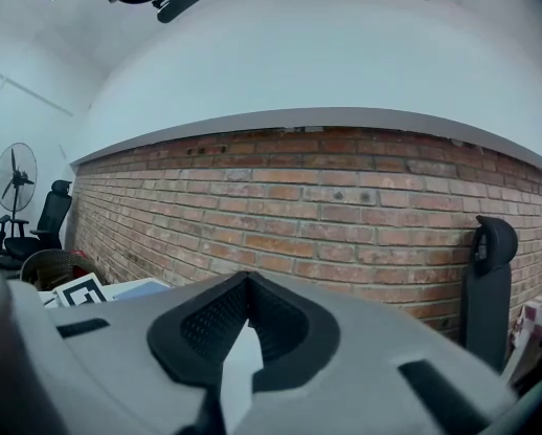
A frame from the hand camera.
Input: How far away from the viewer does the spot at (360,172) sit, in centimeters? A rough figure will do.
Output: 47
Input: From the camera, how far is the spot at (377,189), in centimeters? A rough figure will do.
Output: 45
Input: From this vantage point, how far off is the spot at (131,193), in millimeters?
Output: 710
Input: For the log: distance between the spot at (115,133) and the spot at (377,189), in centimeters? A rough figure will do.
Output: 145
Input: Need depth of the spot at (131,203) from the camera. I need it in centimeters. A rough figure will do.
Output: 70
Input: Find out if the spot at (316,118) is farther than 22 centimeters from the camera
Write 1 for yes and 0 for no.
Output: 1
